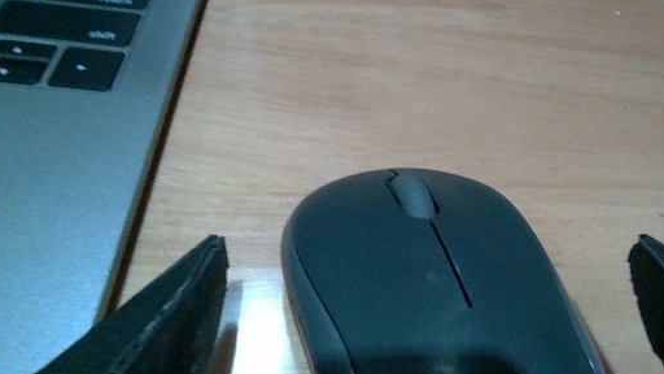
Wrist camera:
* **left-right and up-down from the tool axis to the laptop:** left 101 mm and up 14 mm
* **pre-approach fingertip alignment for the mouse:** right 4 mm and down 5 mm
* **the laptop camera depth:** 146 mm
